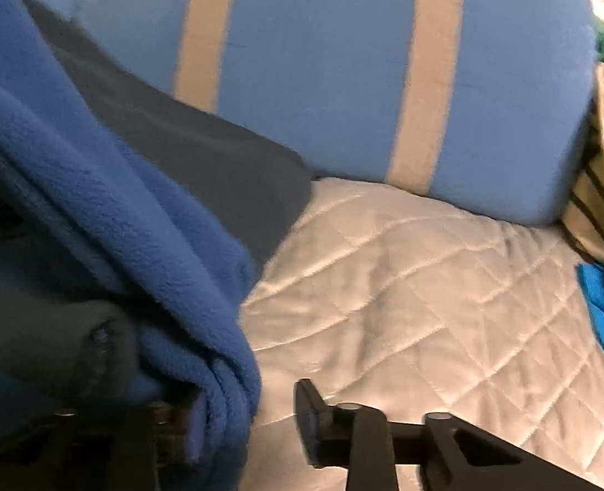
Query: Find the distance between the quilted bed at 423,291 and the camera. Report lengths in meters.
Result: About 0.274m.
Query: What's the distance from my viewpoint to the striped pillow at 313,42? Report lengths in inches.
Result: About 14.2in.
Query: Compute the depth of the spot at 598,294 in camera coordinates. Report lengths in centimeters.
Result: About 30.8cm.
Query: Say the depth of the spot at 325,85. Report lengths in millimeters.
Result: About 374mm.
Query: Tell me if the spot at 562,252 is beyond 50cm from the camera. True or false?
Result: False.
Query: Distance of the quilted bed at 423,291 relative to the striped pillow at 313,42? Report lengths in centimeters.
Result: About 24.8cm.
